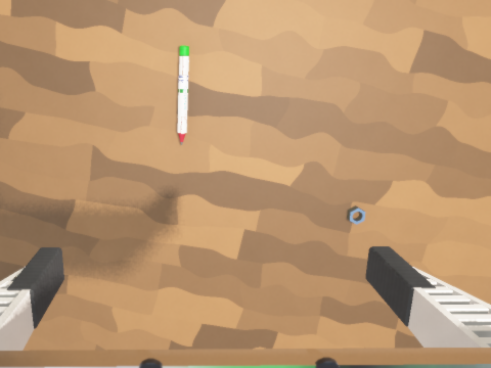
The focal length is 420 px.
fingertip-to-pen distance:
284 mm
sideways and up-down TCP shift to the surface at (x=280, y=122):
right: 85 mm and up: 12 mm
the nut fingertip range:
348 mm
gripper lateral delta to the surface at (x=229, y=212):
right: 35 mm
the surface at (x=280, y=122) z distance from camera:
424 mm
